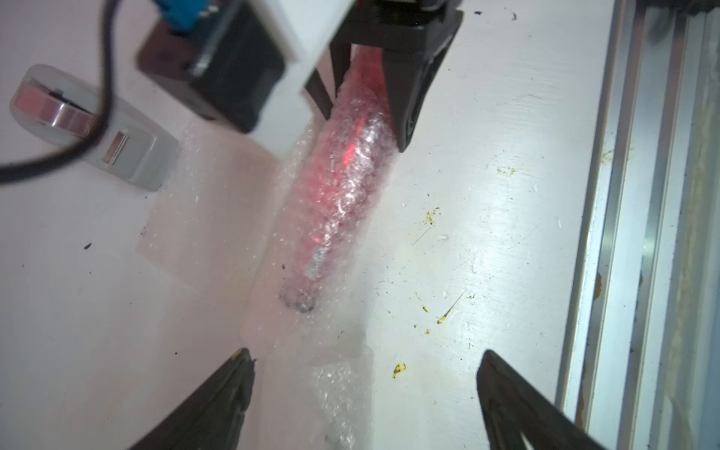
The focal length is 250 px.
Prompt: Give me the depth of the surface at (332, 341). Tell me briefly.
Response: Maybe 21.1 cm.

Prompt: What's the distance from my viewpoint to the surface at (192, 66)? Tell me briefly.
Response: 6.2 cm from the camera.

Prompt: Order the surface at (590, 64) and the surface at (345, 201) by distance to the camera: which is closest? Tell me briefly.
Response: the surface at (345, 201)

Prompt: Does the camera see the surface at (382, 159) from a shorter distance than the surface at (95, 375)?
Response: yep

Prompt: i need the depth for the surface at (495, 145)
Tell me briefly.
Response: Maybe 20.8 cm.

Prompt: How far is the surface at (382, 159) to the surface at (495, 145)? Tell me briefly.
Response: Somewhere around 10.4 cm.

